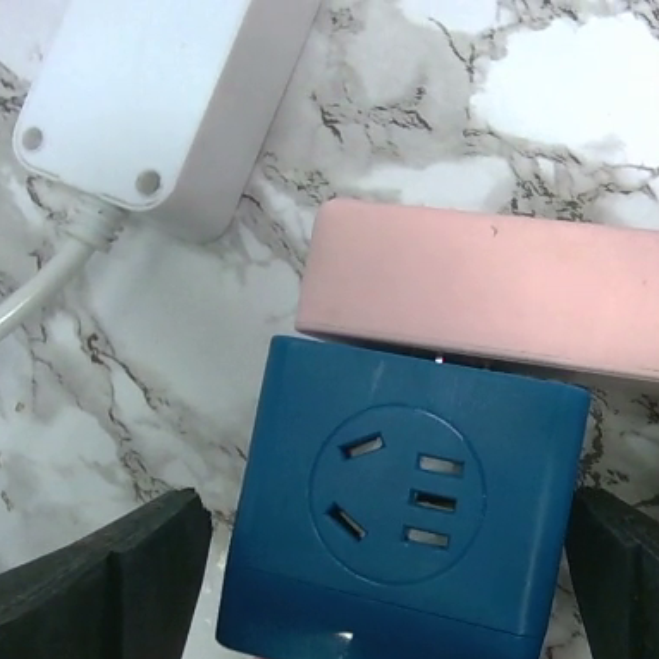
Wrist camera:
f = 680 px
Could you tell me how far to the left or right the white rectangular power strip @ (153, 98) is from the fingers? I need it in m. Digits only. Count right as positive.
-0.057
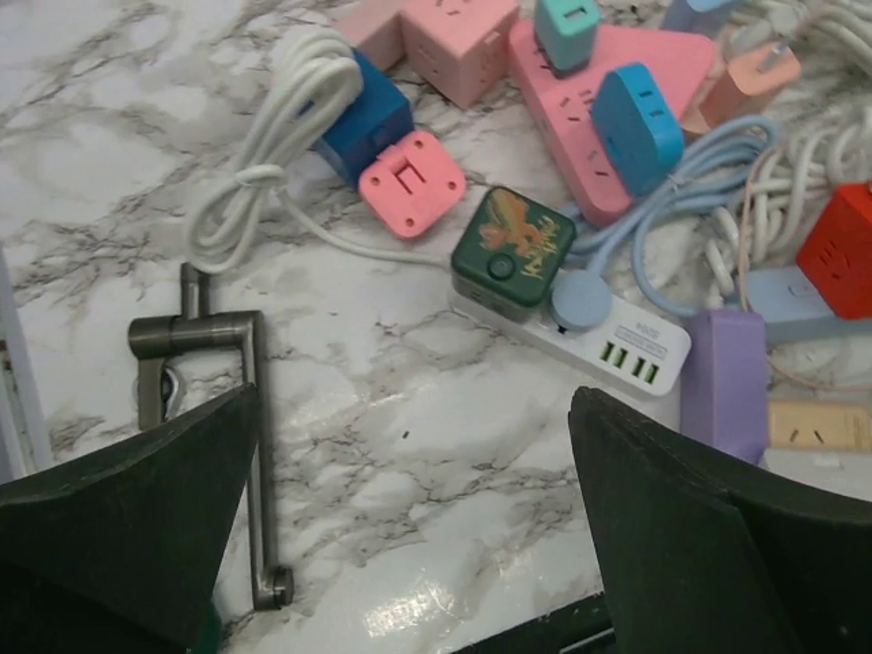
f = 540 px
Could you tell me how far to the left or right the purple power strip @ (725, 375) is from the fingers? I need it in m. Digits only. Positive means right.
+0.174
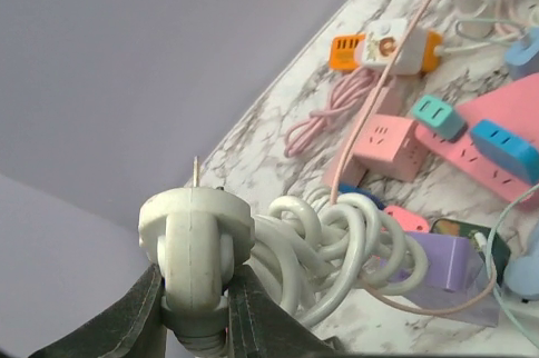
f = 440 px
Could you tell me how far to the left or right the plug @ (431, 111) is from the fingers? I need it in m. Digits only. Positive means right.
+0.223
